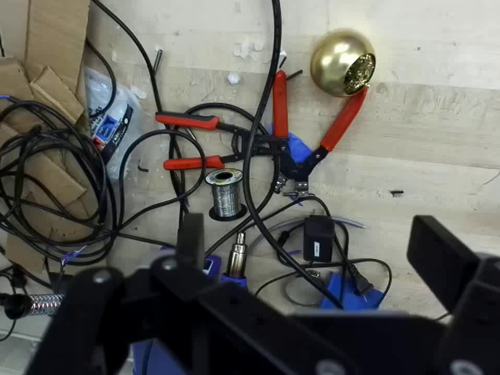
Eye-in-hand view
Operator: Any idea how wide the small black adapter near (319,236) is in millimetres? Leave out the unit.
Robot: 40
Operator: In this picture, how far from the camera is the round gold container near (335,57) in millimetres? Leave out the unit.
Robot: 379
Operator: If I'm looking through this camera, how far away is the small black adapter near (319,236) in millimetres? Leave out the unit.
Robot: 489
